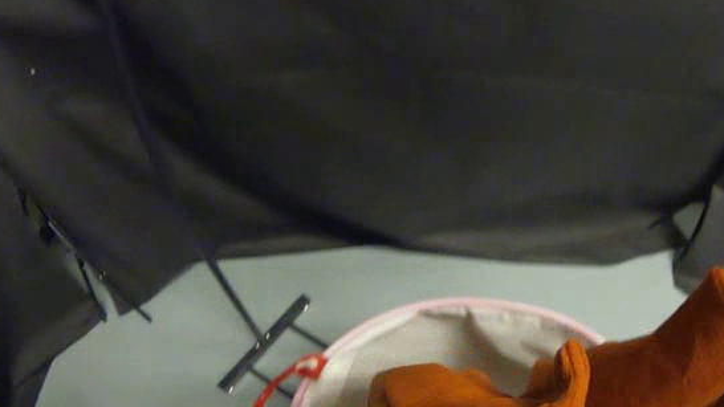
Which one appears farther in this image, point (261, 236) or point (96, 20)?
point (261, 236)

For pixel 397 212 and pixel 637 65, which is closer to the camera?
pixel 637 65

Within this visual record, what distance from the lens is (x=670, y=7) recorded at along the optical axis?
449mm

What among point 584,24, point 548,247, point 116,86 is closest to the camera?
point 584,24

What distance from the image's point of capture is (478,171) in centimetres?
75.1

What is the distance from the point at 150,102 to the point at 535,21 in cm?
65.0

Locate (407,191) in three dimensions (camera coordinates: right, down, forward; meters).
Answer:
(0.087, -0.026, 0.806)

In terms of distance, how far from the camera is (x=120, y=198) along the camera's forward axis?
82.6 cm

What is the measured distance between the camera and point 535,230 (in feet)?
2.715

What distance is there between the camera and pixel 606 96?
1.943 ft

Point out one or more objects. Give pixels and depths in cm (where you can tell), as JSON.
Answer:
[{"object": "orange knit garment", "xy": [639, 387]}, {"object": "grey floor", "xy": [135, 393], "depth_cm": 82.0}, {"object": "laundry hamper", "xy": [428, 333]}]

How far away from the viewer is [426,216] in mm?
850

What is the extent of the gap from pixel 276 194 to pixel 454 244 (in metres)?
0.388

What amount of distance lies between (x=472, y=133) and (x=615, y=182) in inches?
12.97

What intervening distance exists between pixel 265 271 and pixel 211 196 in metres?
0.308

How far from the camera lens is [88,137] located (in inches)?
28.74

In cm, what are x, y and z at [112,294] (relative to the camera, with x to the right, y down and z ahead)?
(-67.0, 26.6, 95.9)

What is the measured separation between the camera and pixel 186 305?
3.198 feet
